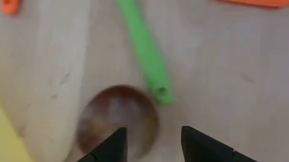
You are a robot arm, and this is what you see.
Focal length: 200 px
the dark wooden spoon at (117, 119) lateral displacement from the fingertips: 23 millimetres left
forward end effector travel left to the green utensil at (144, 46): 64 millimetres
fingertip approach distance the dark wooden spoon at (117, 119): 40 millimetres
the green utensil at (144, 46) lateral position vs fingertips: 3 millimetres left
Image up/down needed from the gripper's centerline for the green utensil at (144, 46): Up
